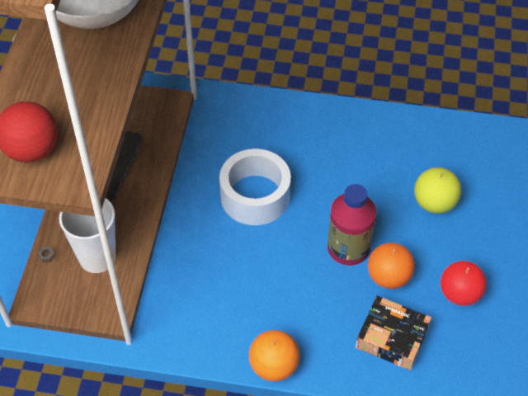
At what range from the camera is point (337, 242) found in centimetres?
134.8

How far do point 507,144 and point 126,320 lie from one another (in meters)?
0.642

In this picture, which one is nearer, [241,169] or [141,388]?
[241,169]

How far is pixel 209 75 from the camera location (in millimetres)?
2774

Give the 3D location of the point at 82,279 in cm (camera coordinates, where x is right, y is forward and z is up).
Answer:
(-24.8, 135.1, -11.1)

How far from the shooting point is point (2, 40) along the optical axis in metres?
2.851

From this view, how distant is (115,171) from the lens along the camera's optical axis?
4.748 ft

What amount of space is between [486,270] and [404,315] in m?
0.155

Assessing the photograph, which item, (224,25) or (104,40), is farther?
(224,25)

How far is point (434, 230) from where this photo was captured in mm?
1415

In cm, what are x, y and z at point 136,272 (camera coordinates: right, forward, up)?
(-17.4, 135.7, -10.2)

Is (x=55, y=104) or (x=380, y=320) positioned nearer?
(x=55, y=104)

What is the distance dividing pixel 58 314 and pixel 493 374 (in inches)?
22.72

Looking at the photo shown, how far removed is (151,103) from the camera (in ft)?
5.031

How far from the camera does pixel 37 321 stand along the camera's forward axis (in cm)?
131.4

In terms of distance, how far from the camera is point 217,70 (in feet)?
9.137

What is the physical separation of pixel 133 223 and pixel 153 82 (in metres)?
0.279
